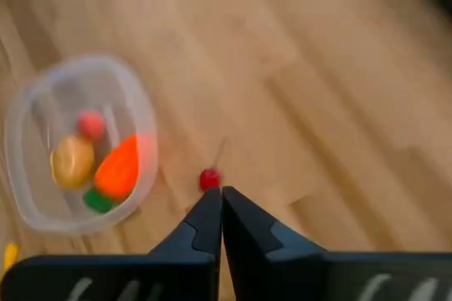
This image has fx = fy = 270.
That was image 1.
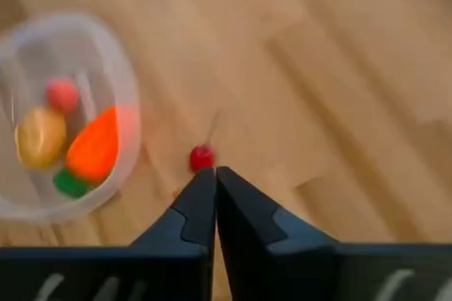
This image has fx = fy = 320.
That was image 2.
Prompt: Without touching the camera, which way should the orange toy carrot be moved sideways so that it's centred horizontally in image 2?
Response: right

